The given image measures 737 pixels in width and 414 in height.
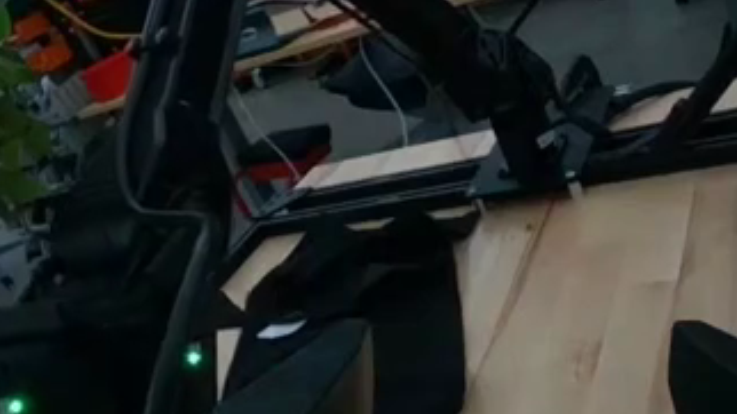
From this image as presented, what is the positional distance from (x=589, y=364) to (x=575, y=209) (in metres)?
0.230

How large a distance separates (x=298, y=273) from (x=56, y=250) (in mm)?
419

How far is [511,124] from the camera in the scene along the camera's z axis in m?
0.748

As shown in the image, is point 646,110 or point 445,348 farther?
point 646,110

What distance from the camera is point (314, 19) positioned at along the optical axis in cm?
281.7

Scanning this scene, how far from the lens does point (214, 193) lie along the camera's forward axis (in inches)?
15.27

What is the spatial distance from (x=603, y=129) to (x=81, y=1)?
3.050 meters

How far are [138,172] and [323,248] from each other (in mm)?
433

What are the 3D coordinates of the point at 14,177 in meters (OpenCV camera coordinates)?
(-0.211, -0.017, 0.473)

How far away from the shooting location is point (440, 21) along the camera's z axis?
2.068 feet

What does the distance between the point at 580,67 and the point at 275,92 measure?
4.231 meters

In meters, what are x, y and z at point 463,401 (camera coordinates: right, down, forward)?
(0.069, 0.141, 0.526)

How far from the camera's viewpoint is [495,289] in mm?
649

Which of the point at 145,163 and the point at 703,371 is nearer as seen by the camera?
the point at 703,371

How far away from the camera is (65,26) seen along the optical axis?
3.496 m

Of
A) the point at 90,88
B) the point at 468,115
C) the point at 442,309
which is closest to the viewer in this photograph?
the point at 442,309

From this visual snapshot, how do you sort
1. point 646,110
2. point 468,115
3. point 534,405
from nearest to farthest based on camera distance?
point 534,405, point 468,115, point 646,110

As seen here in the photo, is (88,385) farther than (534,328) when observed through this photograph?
No

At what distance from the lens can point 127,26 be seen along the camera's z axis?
11.258 feet

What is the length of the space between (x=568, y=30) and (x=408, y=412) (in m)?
4.435

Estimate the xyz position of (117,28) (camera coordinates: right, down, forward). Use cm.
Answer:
(-108.1, -77.7, 341.3)

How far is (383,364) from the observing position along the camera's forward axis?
610mm

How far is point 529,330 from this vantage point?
1.896ft
